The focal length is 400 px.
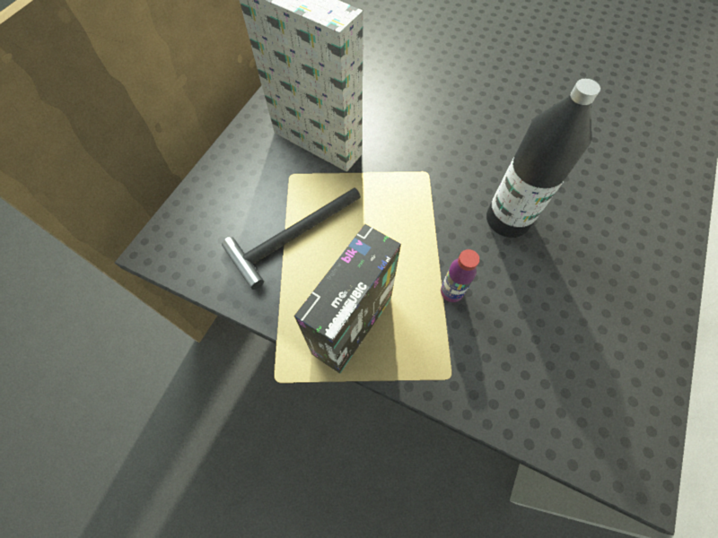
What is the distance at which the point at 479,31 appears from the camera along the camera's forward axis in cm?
104.9

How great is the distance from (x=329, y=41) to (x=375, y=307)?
0.407m

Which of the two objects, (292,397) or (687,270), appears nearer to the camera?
(687,270)

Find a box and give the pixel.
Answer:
(349, 298)

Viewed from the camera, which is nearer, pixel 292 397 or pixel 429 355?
pixel 429 355

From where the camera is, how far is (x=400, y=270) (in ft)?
2.455

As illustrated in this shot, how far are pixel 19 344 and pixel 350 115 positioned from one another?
145.0 centimetres

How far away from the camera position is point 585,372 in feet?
2.182

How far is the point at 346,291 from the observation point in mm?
512

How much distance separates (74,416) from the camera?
1291 millimetres

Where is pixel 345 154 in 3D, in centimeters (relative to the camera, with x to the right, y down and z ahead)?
(-2.6, -23.0, 80.3)

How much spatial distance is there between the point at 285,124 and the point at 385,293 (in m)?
0.446

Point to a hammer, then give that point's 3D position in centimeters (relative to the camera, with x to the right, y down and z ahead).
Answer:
(282, 238), at (-14.4, -5.7, 75.2)

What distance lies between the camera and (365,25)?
3.488ft

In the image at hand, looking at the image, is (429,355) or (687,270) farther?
(687,270)

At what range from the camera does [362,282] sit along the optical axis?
1.697 ft

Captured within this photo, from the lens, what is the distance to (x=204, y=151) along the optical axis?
1.023m

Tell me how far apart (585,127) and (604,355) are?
0.378m

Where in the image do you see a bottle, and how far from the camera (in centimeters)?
[459,276], 63.3 centimeters

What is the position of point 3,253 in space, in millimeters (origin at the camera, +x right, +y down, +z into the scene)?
(-1382, -61, 1553)
